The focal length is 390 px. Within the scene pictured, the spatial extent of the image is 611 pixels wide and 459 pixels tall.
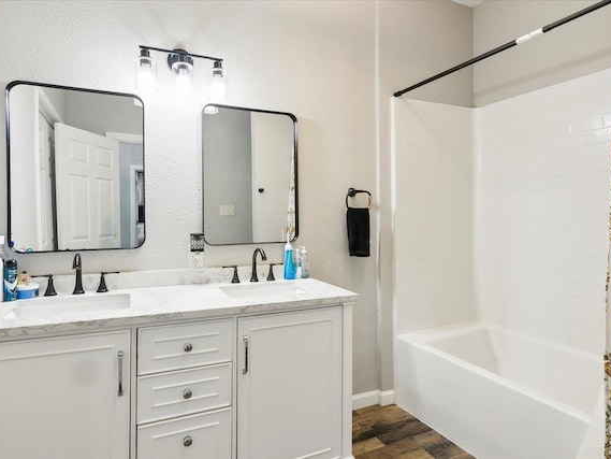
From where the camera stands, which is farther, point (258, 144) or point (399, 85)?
point (399, 85)

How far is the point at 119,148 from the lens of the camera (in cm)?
198

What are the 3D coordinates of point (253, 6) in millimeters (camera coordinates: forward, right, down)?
(2290, -303, -1301)

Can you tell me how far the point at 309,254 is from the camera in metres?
2.47

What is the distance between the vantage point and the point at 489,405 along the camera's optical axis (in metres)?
2.01

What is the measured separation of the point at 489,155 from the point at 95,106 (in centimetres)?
263

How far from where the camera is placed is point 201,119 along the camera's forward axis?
2.16m

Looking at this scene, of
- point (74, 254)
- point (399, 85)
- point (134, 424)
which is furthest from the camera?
point (399, 85)

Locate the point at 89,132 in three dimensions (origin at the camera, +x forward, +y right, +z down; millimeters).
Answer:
(1935, -1079, -483)

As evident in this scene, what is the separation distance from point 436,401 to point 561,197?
4.88 ft

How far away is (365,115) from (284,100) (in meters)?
0.59

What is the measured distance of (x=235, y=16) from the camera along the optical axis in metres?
2.24

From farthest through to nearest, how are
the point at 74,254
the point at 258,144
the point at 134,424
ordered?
the point at 258,144, the point at 74,254, the point at 134,424

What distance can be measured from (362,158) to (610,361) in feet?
5.55

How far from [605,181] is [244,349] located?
2215 mm

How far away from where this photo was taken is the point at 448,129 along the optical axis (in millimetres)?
2906

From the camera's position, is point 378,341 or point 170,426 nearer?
point 170,426

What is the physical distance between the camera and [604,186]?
2.29m

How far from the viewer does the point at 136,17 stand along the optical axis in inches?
79.7

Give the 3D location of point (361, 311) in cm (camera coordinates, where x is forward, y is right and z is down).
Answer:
(263, 37, 55)

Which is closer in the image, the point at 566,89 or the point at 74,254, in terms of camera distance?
the point at 74,254

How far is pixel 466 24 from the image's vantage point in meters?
3.09

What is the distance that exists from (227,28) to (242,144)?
0.66 m
